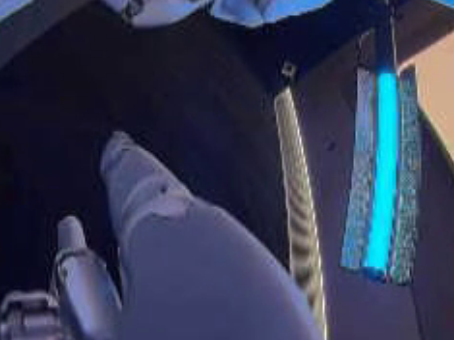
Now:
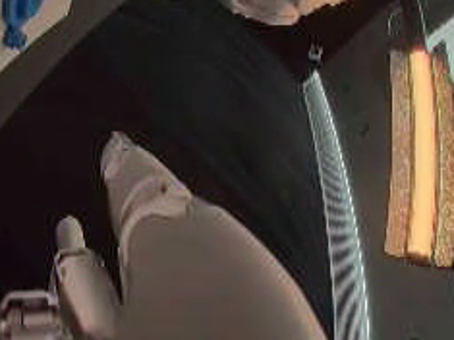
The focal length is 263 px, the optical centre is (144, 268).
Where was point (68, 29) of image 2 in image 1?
[32, 17]
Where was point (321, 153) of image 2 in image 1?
[288, 165]
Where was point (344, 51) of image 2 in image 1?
[316, 70]
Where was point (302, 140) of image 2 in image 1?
[268, 151]
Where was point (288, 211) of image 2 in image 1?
[250, 219]
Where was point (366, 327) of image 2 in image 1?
[322, 336]
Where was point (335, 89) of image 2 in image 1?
[304, 105]
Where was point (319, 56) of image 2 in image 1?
[292, 74]
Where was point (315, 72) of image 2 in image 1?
[288, 88]
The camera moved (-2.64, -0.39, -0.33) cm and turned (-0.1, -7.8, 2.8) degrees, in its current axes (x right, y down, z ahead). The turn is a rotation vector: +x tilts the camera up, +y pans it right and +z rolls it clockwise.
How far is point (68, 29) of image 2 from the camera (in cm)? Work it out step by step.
Match in image 1: (32, 17)
Lens distortion: too large to triangulate
Depth ≈ 39.3 cm
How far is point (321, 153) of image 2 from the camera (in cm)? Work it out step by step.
Match in image 1: (288, 165)
Lens distortion: too large to triangulate
Depth ≈ 193.9 cm
